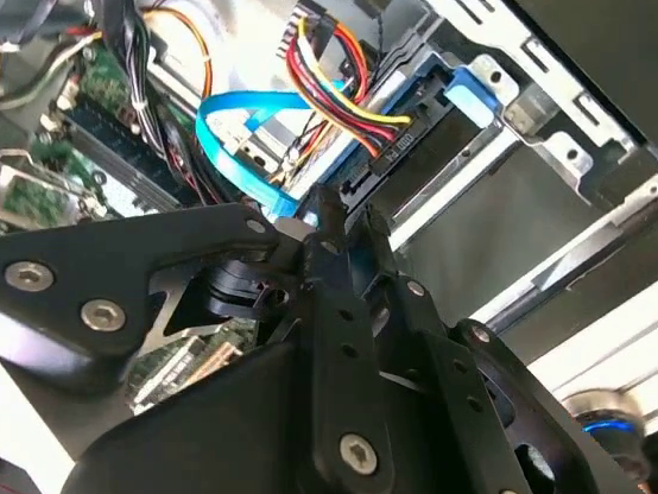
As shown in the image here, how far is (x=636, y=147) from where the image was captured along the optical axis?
14.0 cm

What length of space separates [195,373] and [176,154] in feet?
0.68

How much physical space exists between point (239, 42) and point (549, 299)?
0.778ft

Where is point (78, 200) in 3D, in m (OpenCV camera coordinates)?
(-0.181, -0.034, 0.334)

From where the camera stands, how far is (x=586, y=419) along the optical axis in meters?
0.38

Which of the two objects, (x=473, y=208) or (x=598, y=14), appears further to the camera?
(x=473, y=208)

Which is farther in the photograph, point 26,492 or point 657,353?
point 657,353

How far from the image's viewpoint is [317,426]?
6.5 centimetres

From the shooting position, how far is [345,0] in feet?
0.91

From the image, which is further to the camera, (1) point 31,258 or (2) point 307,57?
(2) point 307,57

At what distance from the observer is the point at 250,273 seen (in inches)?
4.35

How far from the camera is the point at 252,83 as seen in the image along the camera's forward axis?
0.30 metres

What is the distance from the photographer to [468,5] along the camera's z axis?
12.6 cm

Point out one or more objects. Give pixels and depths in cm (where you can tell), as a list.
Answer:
- flat blue wire (245, 100)
- black plug (393, 145): 15.2 cm

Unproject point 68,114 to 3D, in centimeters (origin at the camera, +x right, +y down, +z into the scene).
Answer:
(-16.1, -8.2, 28.5)

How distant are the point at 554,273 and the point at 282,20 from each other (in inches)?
8.65

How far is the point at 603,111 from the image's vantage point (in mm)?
135

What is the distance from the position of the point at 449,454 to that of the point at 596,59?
0.11m
